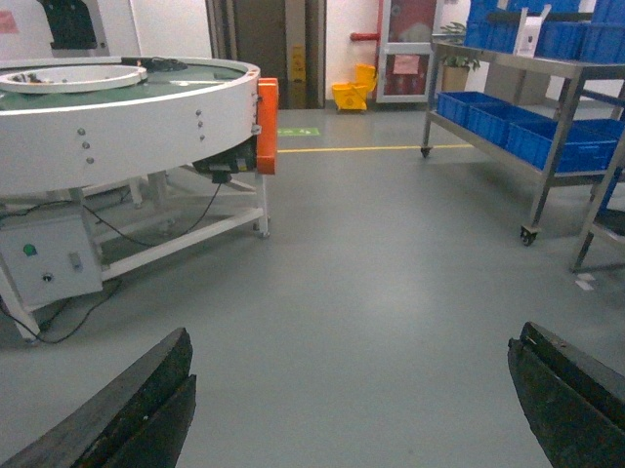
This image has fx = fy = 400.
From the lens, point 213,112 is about 143 centimetres away.
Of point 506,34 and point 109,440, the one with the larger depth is point 506,34.
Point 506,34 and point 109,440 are 286 centimetres apart.
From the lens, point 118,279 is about 179 centimetres away.
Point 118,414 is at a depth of 7 centimetres.
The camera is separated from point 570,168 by 195 centimetres.
